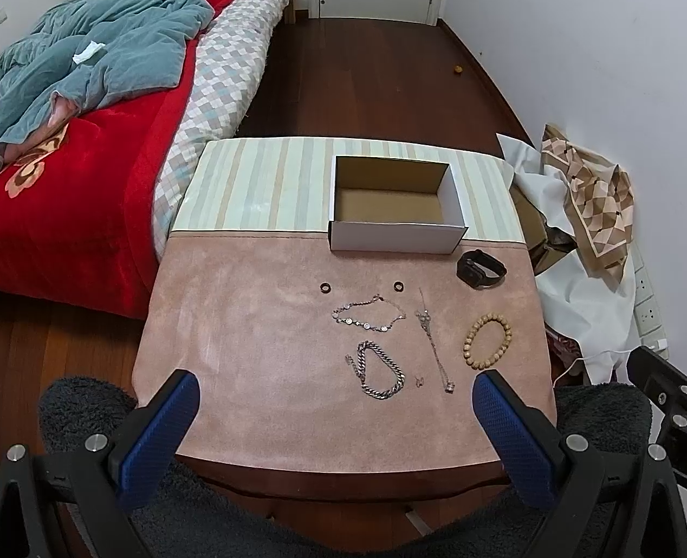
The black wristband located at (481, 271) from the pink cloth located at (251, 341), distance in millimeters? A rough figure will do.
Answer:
about 321 millimetres
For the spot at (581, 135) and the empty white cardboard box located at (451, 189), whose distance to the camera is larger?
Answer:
the spot at (581, 135)
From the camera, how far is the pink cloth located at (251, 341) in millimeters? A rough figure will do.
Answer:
about 408 millimetres
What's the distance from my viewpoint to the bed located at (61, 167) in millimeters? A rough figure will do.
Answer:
about 459 millimetres
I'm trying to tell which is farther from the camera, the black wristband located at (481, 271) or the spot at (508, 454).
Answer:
the black wristband located at (481, 271)
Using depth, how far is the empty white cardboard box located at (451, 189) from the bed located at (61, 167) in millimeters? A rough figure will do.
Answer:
about 730 millimetres
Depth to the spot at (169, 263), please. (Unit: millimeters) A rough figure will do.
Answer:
about 450 millimetres
